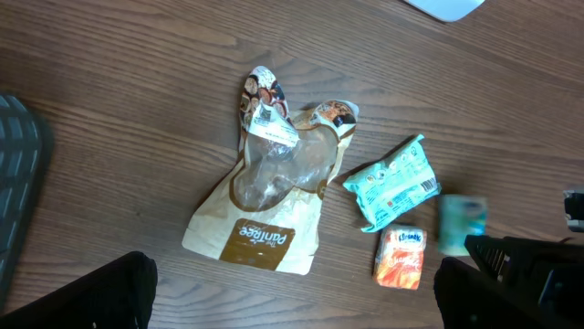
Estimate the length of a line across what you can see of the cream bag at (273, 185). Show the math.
Actual size ≈ 18.6 cm
Edges: (242, 264), (303, 111)
Apparent size = √((303 - 242)² + (264 - 111)²) = 165 px
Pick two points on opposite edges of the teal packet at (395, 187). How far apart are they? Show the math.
Actual size ≈ 6.9 cm
Edges: (379, 161), (408, 209)
Apparent size = √((408 - 379)² + (209 - 161)²) = 56 px
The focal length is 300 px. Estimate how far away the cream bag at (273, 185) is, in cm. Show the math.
Depth = focal length · actual size / apparent size = 300 · 18.6 / 165 = 33.8 cm
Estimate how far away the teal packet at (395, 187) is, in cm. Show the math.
Depth = focal length · actual size / apparent size = 300 · 6.9 / 56 = 37.0 cm
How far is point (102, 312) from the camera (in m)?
0.074
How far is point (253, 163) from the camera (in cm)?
31.6
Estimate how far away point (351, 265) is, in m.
0.379
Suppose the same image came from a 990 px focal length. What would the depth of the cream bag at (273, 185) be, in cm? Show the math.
Depth = focal length · actual size / apparent size = 990 · 18.6 / 165 = 111.6 cm
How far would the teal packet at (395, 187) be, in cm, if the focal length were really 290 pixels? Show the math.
Depth = focal length · actual size / apparent size = 290 · 6.9 / 56 = 35.7 cm
